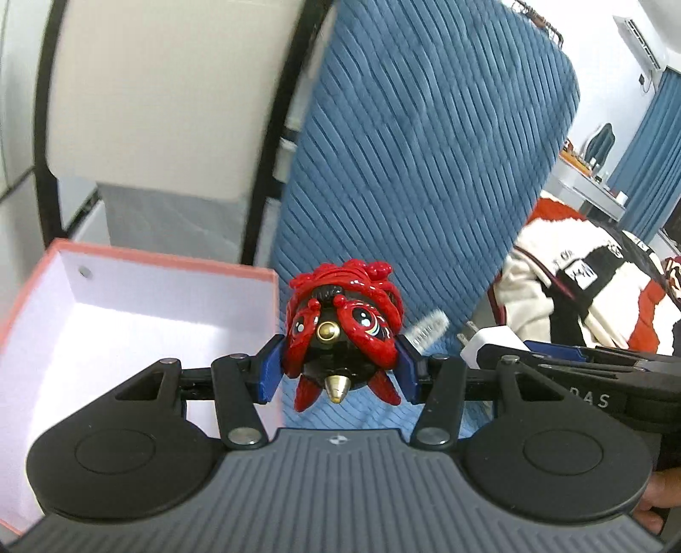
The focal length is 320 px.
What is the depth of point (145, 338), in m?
0.35
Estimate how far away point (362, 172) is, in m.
0.34
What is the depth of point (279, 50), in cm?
26.7
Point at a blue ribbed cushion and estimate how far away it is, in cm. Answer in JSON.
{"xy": [443, 108], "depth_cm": 31.5}
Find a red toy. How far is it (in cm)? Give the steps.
Location: (344, 314)
Opposite edges: (286, 334), (394, 337)
Apparent size = √((394 − 286)² + (337 − 334)²) = 108 px
Actual size ≈ 4.4 cm
Distance from the camera = focal length × actual size / apparent size = 320 × 4.4 / 108 = 13.0 cm
